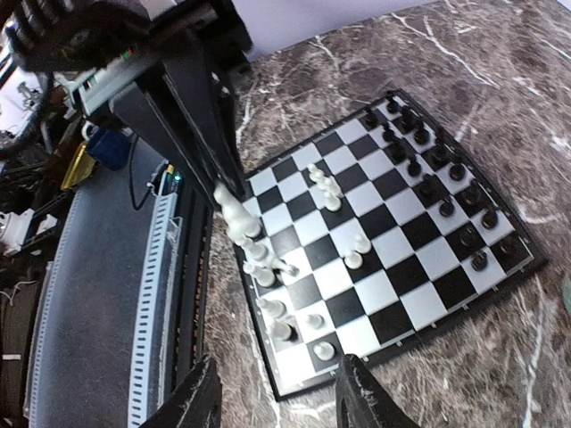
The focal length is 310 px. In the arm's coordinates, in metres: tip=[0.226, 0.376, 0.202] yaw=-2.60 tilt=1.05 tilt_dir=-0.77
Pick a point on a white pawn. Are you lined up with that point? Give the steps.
White pawn: at (274, 308)
Spot straight below the gripper: (367, 373)
Error right in the image ~ -0.079 m
Error up in the image ~ 0.068 m
Image right, in the arm's axes = (cos(yaw), sin(yaw)) = (cos(-2.60), sin(-2.60)) = (-0.857, -0.516)
Image up, in the arm's axes = (-sin(yaw), cos(yaw)) = (0.516, -0.857)
Move = error right * image right + error up * image up = -0.079 * (-0.857, -0.516) + 0.068 * (0.516, -0.857) = (0.103, -0.018) m
New position = tip + move = (0.226, 0.376) + (0.103, -0.018) = (0.329, 0.358) m
Length of the move = sqrt(0.103**2 + (-0.018)**2) = 0.105 m
Lined up (within 0.02 m)? 0.105 >= 0.02, so no
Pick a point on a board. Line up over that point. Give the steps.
Board: at (417, 283)
Spot straight below the gripper: (367, 373)
Error right in the image ~ 0.055 m
Error up in the image ~ 0.072 m
Image right, in the arm's axes = (cos(yaw), sin(yaw)) = (cos(-2.60), sin(-2.60)) = (-0.857, -0.516)
Image up, in the arm's axes = (-sin(yaw), cos(yaw)) = (0.516, -0.857)
Move = error right * image right + error up * image up = 0.055 * (-0.857, -0.516) + 0.072 * (0.516, -0.857) = (-0.010, -0.090) m
New position = tip + move = (0.226, 0.376) + (-0.010, -0.090) = (0.216, 0.286) m
Length of the move = sqrt((-0.010)**2 + (-0.090)**2) = 0.091 m
Lined up before the move (within 0.02 m)? 0.091 >= 0.02, so no
